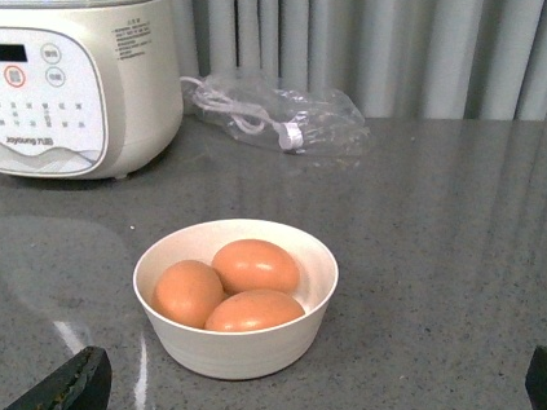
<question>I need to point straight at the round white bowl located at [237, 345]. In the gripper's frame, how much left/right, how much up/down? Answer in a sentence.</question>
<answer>Move the gripper 2 cm to the left and 11 cm down.</answer>
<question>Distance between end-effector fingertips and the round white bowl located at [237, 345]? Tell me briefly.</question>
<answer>Around 17 cm, I'd say.</answer>
